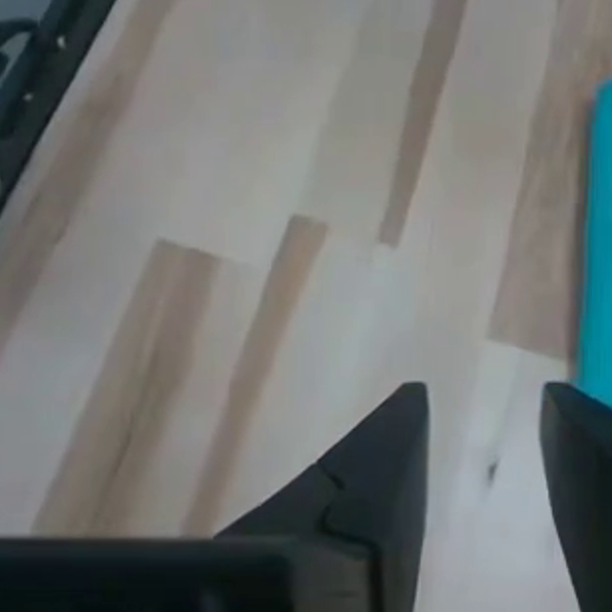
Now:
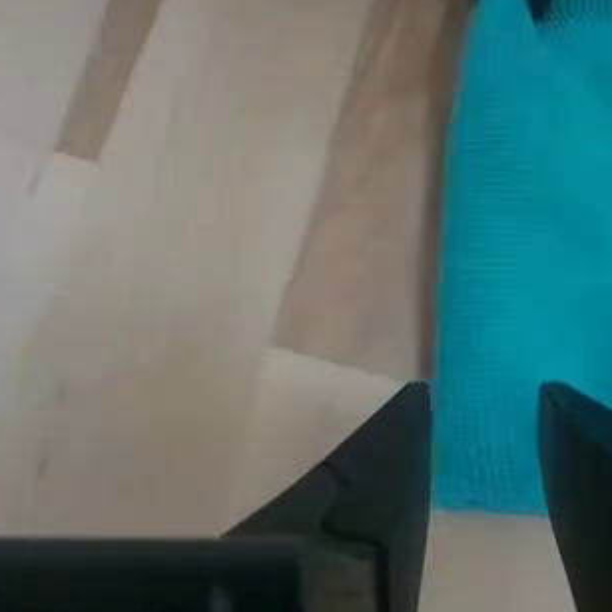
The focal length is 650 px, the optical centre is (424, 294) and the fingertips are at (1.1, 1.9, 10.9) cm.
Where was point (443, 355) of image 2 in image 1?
[584, 346]
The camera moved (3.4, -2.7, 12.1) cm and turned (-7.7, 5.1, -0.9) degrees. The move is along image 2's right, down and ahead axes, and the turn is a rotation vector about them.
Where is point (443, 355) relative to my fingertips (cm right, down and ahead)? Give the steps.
In image 1: (584, 346)
Lens distortion: small
Corrected for the turn = (584, 346) rotated by (7.7, -5.1, 0.9) degrees = (523, 260)
Shift in y = 260 - 355 = -95 px
Pixels from centre = 260 - 294 = -34 px
Depth = (focal length * move down - pixels from centre * move ahead) / shift = (650 * (-2.7) - (-34) * 12.1) / (-95) = (-1755 - (-411.4)) / (-95) = -1343.6 / (-95) = 14.1 cm
Right of the camera = (x - centre x) * depth / focal length = (443 - 424) * 14.1 / 650 = 0.4 cm
Down from the camera = (y - centre y) * depth / focal length = (355 - 294) * 14.1 / 650 = 1.3 cm
Offset = (right, down, depth) - fingertips = (0.4, 1.3, 14.1) - (1.1, 1.9, 10.9) = (-0.7, -0.6, 3.2) cm
If I closed now, would that point be between the fingertips? no
